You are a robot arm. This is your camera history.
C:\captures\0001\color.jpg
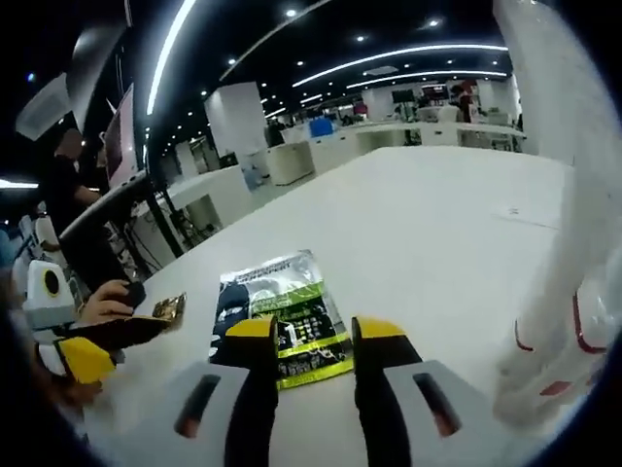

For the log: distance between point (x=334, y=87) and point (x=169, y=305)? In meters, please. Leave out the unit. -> 6.39
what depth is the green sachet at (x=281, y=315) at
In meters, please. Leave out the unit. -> 0.17
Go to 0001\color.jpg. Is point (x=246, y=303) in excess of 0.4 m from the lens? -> no
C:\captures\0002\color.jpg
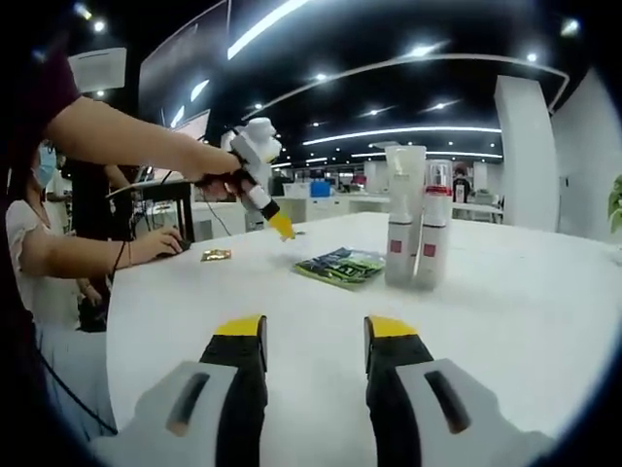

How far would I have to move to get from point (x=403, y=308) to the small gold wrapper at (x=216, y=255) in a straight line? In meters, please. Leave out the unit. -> 0.35
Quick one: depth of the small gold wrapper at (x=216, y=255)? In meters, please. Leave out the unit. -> 0.39
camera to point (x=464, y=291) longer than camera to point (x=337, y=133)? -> no
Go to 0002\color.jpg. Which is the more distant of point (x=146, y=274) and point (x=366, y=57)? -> point (x=366, y=57)
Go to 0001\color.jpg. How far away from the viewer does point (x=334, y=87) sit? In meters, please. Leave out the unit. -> 4.95
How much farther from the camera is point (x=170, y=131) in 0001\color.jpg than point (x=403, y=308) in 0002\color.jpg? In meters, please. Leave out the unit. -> 3.75
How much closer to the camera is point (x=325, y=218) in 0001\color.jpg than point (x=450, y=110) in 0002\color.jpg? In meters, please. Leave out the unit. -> 2.65
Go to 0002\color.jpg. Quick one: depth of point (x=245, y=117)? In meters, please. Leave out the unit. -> 4.08
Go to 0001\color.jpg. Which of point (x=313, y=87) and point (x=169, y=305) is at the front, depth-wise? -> point (x=169, y=305)
